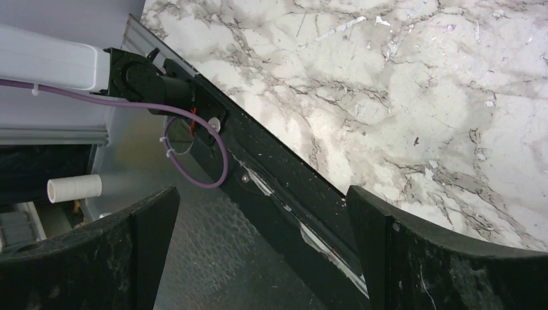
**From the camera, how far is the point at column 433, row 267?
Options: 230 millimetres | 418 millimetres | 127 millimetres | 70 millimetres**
70 millimetres

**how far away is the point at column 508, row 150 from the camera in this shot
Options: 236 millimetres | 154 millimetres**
236 millimetres

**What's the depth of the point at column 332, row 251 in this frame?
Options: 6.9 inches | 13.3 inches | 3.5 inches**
13.3 inches

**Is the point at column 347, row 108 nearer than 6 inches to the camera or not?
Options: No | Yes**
No

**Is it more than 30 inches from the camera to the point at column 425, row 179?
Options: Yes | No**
No

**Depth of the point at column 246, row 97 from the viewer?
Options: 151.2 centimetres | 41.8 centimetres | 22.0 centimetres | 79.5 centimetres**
41.8 centimetres

